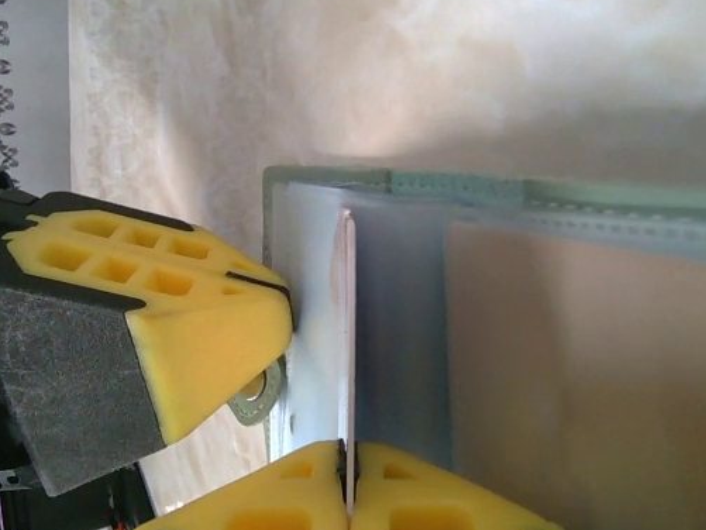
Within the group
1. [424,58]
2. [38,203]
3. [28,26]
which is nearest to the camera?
[424,58]

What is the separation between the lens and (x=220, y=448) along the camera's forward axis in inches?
8.94

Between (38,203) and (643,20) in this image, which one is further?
(38,203)

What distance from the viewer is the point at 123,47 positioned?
0.290 metres

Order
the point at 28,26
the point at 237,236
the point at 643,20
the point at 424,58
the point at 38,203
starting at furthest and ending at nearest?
the point at 28,26 > the point at 237,236 > the point at 38,203 > the point at 424,58 > the point at 643,20

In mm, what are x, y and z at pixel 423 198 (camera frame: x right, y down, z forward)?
(14, -13, 109)

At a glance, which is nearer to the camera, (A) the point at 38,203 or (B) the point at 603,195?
(B) the point at 603,195

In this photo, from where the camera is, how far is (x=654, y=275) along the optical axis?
0.073 metres

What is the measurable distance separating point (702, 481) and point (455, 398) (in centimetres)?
4.4

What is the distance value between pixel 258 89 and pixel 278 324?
7.3 cm

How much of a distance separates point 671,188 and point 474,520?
48 mm

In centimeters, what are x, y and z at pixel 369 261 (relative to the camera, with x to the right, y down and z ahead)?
(0.4, -0.1, 12.4)

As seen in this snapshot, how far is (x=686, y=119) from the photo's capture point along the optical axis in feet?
0.223

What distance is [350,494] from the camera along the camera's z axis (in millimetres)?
72

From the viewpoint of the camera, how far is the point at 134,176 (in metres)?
0.297

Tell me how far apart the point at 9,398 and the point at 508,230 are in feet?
0.350

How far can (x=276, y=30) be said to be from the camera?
151mm

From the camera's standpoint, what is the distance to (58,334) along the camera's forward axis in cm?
11.0

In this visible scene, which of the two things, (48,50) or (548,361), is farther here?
(48,50)

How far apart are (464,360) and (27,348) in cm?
8.7

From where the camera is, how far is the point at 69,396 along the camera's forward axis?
4.58 inches

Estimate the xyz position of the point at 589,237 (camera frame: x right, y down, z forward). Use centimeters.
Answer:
(3.4, -0.4, 8.1)

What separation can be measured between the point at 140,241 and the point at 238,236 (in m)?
0.048
